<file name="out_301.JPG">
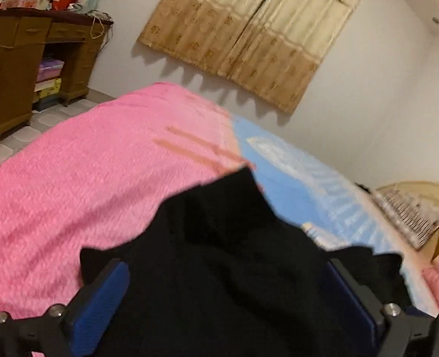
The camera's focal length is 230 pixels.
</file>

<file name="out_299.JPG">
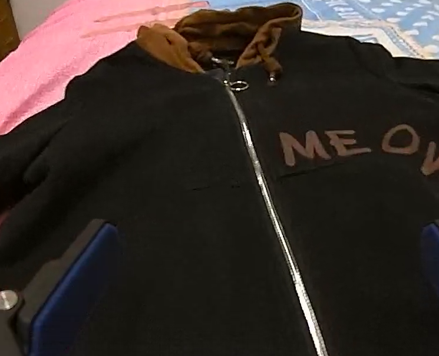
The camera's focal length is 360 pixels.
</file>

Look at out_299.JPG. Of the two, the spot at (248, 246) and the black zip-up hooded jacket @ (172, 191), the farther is the black zip-up hooded jacket @ (172, 191).
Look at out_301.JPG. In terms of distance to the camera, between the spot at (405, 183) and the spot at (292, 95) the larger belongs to the spot at (292, 95).
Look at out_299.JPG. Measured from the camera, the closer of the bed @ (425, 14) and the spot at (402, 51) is the spot at (402, 51).
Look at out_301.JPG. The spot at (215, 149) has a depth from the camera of 1.8 feet.
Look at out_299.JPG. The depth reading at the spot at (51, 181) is 0.9 feet.
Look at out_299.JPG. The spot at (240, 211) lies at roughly 0.9 feet from the camera.
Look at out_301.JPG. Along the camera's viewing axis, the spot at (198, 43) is 5.1 feet out.
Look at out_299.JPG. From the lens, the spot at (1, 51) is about 5.5 feet away.
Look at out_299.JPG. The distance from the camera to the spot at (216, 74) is 1.4 feet.
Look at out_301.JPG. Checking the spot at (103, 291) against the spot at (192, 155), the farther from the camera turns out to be the spot at (192, 155).
